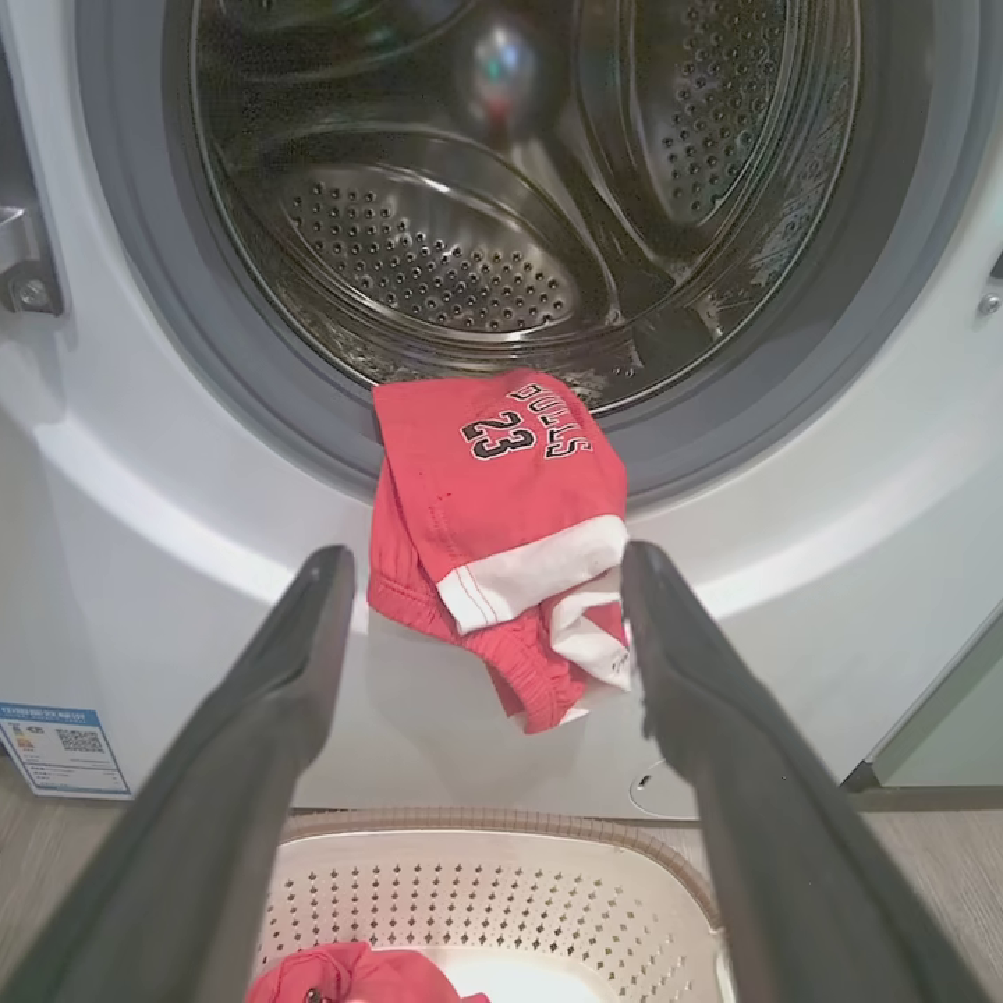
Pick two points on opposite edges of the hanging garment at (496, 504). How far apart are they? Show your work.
Physical size: about 17.3 cm
Edge pixels: (493, 377), (501, 701)
Apparent size = sqrt((501 - 493)^2 + (701 - 377)^2) = 324 px
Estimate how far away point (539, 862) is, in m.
0.42
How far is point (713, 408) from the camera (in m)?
0.34
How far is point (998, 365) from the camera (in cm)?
31.0
